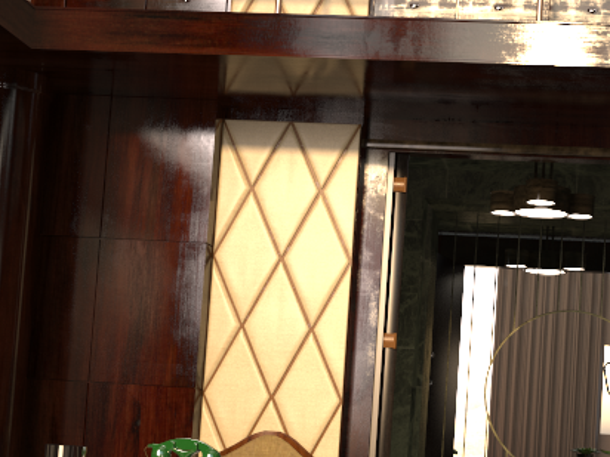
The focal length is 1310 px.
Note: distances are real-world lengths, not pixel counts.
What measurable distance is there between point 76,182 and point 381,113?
132cm

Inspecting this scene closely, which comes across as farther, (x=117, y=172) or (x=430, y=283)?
(x=430, y=283)

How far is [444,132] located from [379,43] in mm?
897

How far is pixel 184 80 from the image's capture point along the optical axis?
540 centimetres

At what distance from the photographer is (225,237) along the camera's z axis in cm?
565

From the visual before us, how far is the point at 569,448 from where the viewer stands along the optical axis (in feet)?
23.2

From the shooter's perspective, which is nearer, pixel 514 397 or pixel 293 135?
pixel 293 135

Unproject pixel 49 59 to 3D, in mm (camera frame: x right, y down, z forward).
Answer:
(-979, -644, 5269)

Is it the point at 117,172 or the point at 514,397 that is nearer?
the point at 117,172

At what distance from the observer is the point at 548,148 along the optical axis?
556cm

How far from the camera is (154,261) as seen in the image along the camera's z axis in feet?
18.3

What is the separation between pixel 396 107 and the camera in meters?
5.53

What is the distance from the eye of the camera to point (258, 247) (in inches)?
221

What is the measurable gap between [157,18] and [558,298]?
315 cm

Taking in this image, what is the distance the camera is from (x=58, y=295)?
565 cm

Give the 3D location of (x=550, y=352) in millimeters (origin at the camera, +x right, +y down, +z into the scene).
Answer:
(1360, 687, 7188)

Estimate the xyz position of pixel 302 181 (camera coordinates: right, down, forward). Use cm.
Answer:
(-1, -20, 562)

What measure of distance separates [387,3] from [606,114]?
3.55 ft

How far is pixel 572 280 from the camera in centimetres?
723

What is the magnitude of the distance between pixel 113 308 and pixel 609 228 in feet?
9.88

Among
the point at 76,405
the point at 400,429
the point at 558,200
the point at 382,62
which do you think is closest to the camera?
the point at 382,62

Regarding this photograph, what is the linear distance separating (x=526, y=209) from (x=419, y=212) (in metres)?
1.00

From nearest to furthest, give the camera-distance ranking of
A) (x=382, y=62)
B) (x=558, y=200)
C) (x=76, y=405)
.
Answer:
(x=382, y=62), (x=76, y=405), (x=558, y=200)
